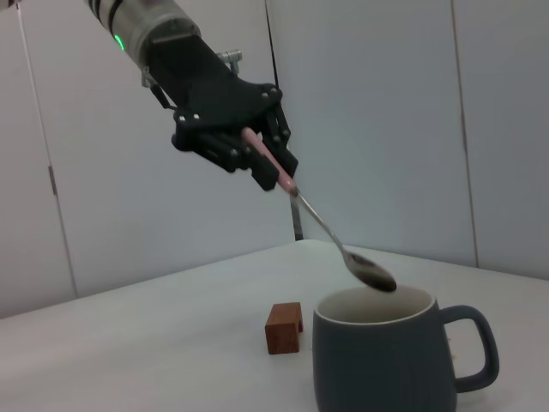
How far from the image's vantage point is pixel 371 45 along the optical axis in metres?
0.792

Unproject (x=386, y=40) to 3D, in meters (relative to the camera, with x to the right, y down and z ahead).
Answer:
(0.155, -0.243, 0.764)

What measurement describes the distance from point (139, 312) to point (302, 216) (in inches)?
16.89

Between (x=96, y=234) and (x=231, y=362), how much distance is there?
0.457 meters

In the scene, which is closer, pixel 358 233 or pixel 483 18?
pixel 483 18

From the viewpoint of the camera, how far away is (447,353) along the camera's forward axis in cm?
33.3

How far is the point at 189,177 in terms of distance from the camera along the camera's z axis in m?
0.931

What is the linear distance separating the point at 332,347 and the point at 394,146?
520 mm

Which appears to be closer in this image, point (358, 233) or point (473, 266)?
point (473, 266)

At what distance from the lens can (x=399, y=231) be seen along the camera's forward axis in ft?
2.690

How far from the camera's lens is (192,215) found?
93.8 cm

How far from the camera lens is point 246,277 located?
0.814 m

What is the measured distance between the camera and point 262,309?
649 mm

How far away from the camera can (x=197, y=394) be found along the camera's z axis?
0.447 m

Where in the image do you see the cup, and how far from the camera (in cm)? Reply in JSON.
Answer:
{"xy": [386, 355], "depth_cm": 31.0}

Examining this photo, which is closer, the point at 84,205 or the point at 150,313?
the point at 150,313

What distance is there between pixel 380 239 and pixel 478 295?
275 mm

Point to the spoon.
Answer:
[322,221]

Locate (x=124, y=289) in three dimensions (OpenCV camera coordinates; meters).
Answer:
(-0.252, 0.134, 0.846)
